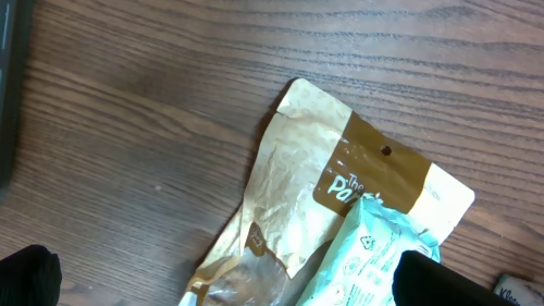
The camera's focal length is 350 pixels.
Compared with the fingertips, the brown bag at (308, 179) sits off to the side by 2 in right.
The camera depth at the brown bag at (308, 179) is 9 in.
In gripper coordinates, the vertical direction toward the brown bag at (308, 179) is down.
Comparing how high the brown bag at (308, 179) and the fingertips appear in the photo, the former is higher.
